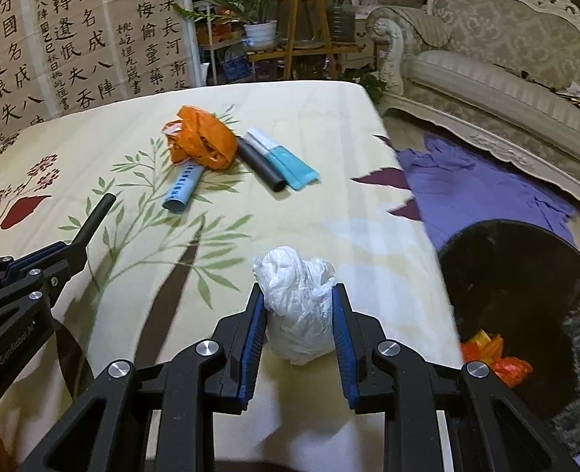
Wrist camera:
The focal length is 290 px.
How far from the surface at (522, 205) is the surface at (152, 53) in inches?

The real-world distance between the surface at (152, 53) and the surface at (522, 205) is approximately 69.1 inches.

Check whether the surface at (122, 49) lies at a greater depth than the surface at (448, 87). (yes/no)

No

Is distance camera to the surface at (267, 68) smaller than 81 inches? (yes/no)

Yes

